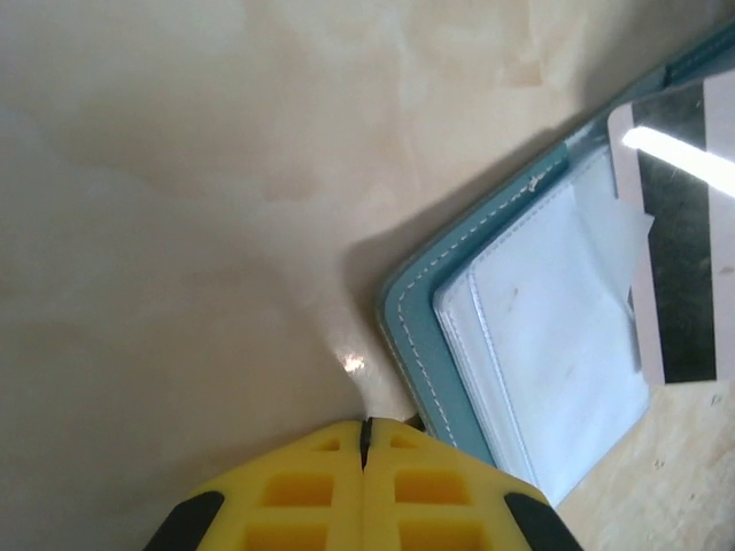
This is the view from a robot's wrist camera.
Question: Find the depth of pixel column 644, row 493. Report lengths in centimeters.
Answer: 20.9 centimeters

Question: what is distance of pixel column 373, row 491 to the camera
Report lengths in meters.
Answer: 0.063 meters

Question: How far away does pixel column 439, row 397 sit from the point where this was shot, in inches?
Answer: 3.6 inches

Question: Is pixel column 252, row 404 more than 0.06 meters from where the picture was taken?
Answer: yes

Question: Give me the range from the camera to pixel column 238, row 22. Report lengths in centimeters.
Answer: 6.0 centimeters

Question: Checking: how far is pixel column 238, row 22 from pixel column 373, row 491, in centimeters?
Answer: 6.7 centimeters

